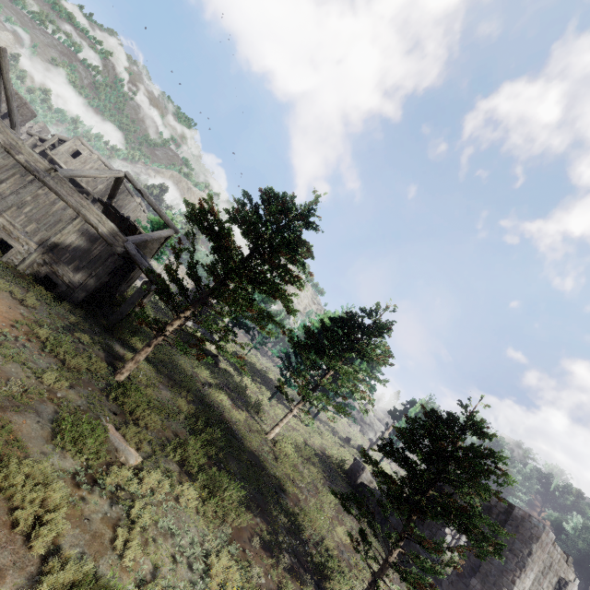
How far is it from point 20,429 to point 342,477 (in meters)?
20.6

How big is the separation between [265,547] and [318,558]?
292 cm

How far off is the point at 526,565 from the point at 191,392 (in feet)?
57.6

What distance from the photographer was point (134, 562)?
18.7ft

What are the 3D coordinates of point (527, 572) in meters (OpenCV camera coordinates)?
(10.62, 12.63, 13.45)

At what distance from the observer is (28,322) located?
32.2ft

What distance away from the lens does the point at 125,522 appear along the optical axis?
6.31m

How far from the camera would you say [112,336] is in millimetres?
14289

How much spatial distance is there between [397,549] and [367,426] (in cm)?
4766

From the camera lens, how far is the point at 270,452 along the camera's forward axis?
1636 cm

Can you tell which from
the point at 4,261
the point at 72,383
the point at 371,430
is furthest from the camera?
the point at 371,430

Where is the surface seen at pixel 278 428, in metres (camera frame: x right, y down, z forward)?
(-1.00, 8.24, 18.25)

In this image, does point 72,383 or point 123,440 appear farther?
point 72,383

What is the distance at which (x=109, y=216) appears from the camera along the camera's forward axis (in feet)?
73.2

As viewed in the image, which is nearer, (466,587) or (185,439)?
(185,439)

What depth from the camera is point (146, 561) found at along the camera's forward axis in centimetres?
605

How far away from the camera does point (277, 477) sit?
14.0m

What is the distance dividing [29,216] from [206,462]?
13823 millimetres

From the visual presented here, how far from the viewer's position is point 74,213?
14.5m

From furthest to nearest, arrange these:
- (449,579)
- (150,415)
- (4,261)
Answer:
(449,579) > (4,261) > (150,415)

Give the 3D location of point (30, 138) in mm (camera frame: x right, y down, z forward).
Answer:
(-27083, -16023, 30250)

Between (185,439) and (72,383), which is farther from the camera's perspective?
(185,439)

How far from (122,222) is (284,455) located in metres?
20.0
